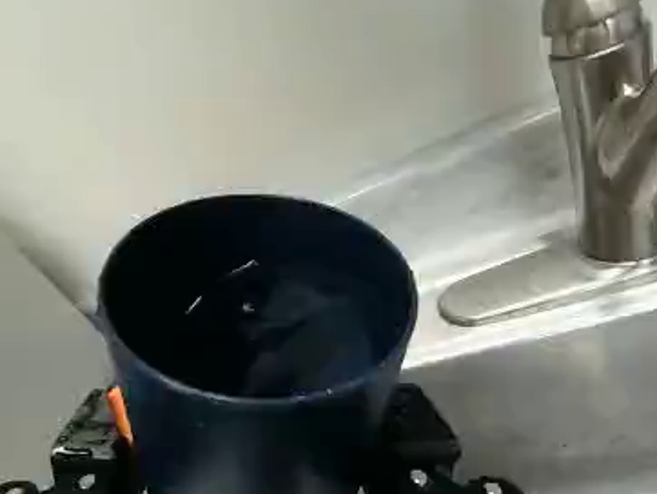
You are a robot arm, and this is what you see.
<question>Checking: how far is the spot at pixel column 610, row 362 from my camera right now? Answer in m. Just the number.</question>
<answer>0.340</answer>
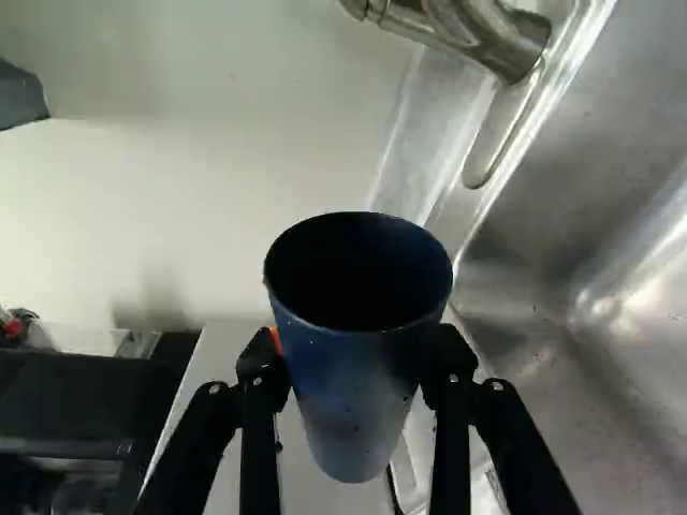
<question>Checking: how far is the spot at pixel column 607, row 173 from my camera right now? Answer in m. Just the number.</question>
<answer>0.257</answer>
